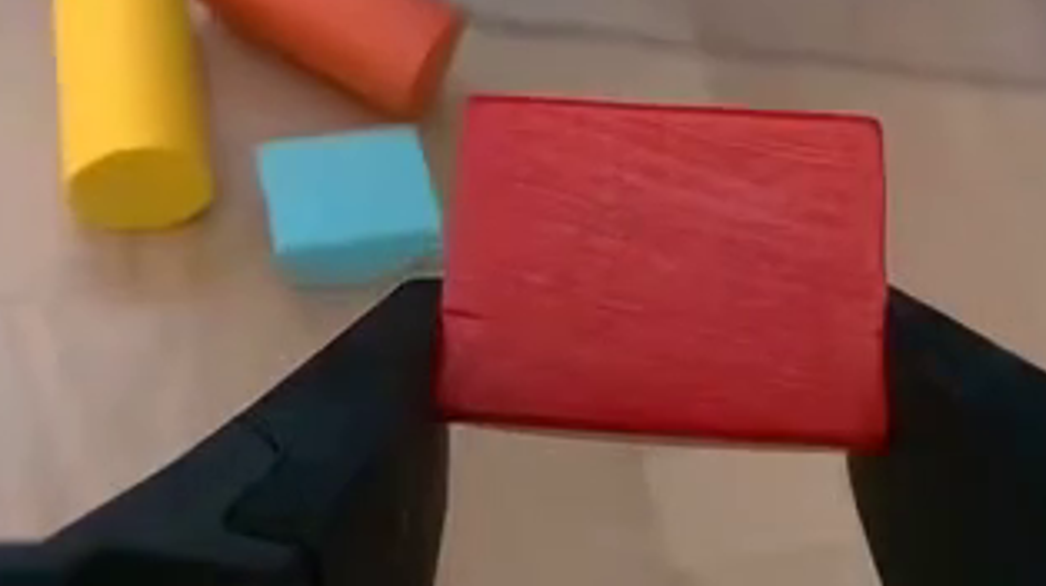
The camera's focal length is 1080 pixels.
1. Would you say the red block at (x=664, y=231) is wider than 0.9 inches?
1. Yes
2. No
1
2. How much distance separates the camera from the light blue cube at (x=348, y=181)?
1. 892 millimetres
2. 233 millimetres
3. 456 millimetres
2
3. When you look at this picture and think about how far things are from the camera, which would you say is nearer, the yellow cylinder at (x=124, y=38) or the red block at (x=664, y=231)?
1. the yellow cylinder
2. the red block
2
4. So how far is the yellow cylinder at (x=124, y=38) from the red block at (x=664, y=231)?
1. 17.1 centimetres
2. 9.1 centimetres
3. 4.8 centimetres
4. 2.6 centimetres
1
